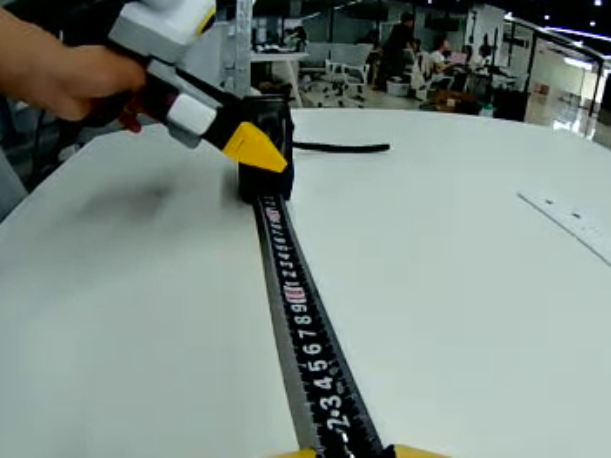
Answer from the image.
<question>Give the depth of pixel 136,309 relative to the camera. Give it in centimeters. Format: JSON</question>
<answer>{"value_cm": 20.0}</answer>
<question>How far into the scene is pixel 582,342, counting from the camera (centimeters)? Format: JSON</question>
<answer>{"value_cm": 16.5}</answer>
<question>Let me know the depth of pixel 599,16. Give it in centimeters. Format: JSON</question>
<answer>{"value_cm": 384.2}</answer>
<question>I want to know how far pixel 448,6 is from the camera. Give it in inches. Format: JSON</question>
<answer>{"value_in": 204.8}</answer>
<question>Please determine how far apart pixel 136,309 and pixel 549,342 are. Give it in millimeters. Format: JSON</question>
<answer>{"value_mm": 242}</answer>
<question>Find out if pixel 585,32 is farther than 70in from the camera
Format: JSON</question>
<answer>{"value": true}</answer>
